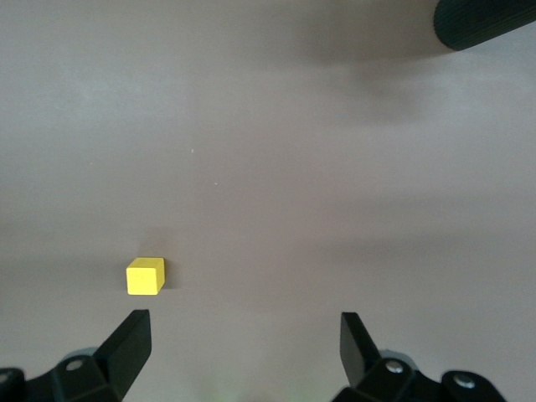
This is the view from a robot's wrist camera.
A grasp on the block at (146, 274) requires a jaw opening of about 2.4 inches.
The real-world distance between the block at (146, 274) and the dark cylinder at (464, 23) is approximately 24.1 inches.
